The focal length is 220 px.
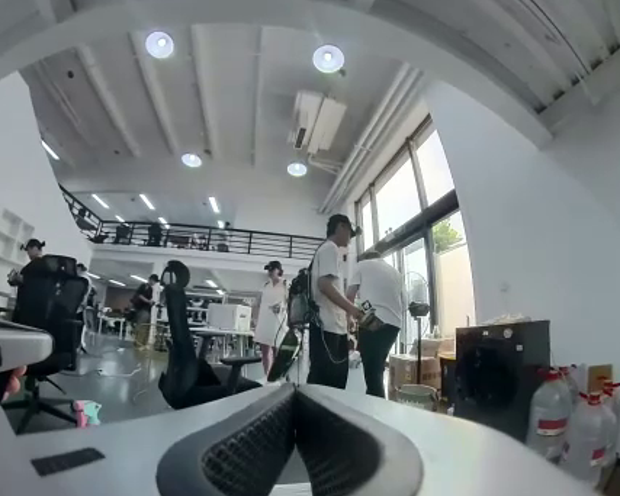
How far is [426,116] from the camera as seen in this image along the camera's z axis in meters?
3.836

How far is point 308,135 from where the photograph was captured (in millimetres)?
5180

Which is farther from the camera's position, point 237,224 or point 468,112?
point 237,224

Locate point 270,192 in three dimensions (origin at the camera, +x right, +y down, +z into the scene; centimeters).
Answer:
(-129.1, -188.5, 724.7)

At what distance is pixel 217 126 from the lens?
19.044ft

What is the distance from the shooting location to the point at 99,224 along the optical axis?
5.611 m

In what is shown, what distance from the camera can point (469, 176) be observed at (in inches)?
97.20

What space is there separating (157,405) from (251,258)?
5.107 meters

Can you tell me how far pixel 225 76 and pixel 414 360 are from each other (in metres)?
6.724

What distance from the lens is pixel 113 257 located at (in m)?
5.209

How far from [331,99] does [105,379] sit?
19.925 feet

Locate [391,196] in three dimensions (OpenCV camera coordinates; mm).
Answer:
(1882, -1217, 4980)

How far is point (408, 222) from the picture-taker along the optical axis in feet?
13.491

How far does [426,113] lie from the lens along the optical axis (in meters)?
3.786

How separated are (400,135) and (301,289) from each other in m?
4.413

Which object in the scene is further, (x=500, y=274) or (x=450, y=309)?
(x=450, y=309)

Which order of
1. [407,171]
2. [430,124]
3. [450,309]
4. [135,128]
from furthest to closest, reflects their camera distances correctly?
[135,128] → [407,171] → [430,124] → [450,309]

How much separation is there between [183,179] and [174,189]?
0.441m

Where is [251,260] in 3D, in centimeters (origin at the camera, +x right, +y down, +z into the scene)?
(-173.0, 35.3, 640.6)

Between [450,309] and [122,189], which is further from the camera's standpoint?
[122,189]

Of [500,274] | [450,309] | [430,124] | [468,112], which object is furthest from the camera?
[430,124]

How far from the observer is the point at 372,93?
14.575ft

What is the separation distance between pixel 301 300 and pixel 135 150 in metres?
7.874
